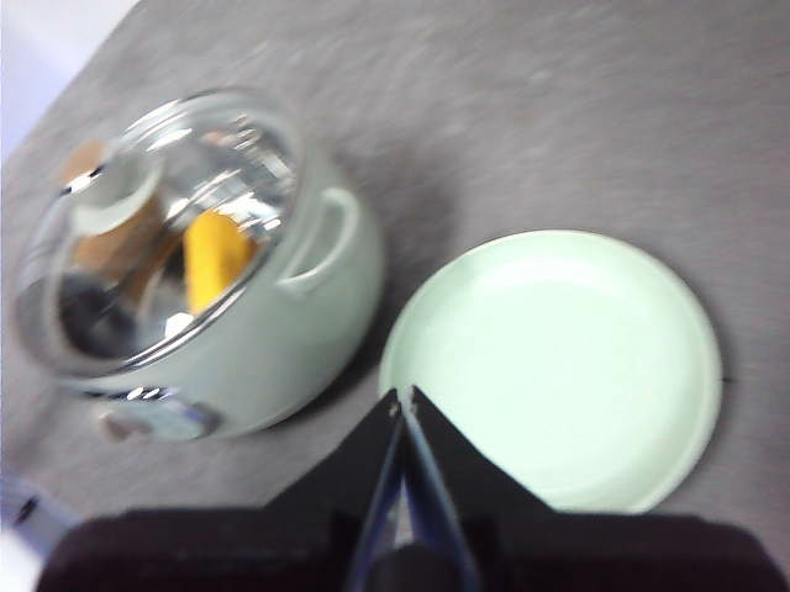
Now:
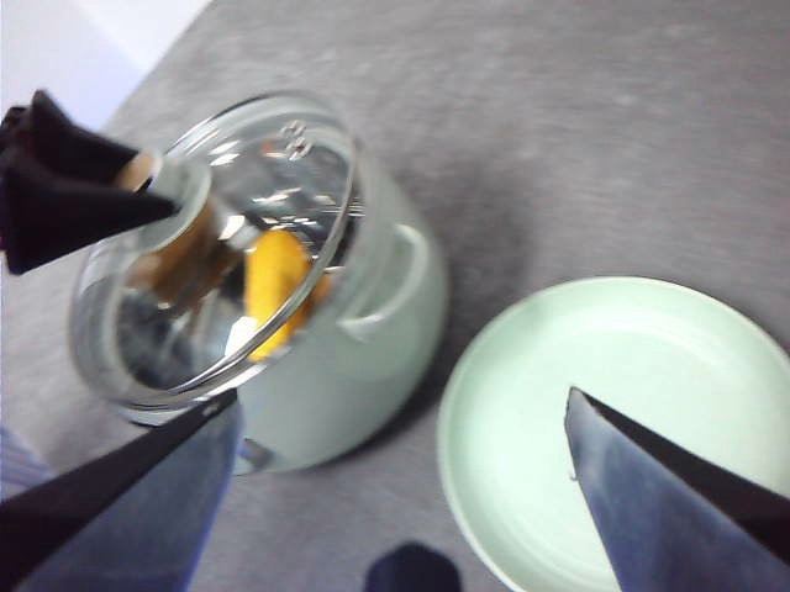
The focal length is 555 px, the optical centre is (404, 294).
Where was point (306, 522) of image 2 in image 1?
[260, 484]
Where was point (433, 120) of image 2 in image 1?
[365, 103]
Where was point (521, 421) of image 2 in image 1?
[457, 368]
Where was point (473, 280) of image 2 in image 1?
[409, 248]
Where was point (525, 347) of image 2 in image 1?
[458, 302]
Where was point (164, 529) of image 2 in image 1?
on the gripper
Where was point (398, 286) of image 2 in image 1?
[333, 246]
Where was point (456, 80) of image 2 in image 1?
[385, 66]
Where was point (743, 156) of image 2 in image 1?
[643, 119]
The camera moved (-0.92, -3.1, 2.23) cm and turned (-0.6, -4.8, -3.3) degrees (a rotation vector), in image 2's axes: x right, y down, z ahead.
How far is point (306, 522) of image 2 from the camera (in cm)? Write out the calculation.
Same point in image 1: (260, 484)
Lens distortion: small
Without the rotation = (260, 484) rotated by (0.6, 4.8, 3.3) degrees = (299, 467)
Disparity in y = 467 − 522 = -55 px
Pixels from centre = 467 − 294 = 173 px
Depth = (focal length × move down − pixels from centre × move ahead) ÷ disparity = (555 × (-3.1) − 173 × 2.23) ÷ (-55) = (-1720.5 − 385.79) ÷ (-55) = -2106.29 ÷ (-55) = 38.3 cm
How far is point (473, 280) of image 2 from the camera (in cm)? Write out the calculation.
Same point in image 1: (409, 248)
Lens distortion: small
Without the rotation = (409, 248) rotated by (0.6, 4.8, 3.3) degrees = (458, 244)
Disparity in y = 244 − 280 = -36 px
Pixels from centre = 244 − 294 = -50 px
Depth = (focal length × move down − pixels from centre × move ahead) ÷ disparity = (555 × (-3.1) − (-50) × 2.23) ÷ (-36) = (-1720.5 − (-111.5)) ÷ (-36) = -1609 ÷ (-36) = 44.7 cm
